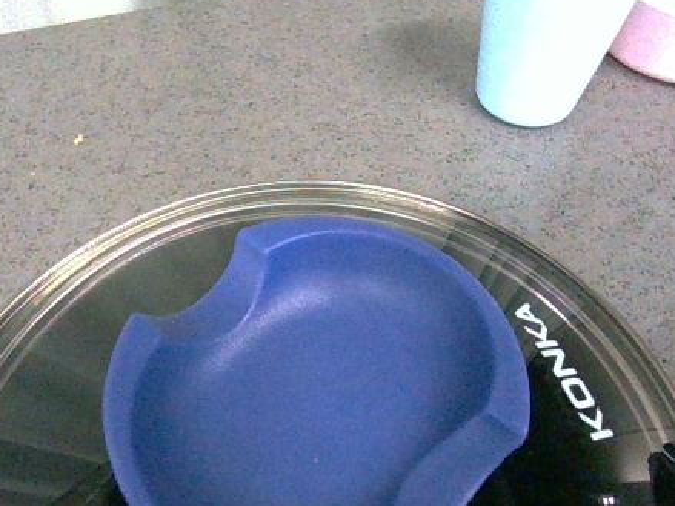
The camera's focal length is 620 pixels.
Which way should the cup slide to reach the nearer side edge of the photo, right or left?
right

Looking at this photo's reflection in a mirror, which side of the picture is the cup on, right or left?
left

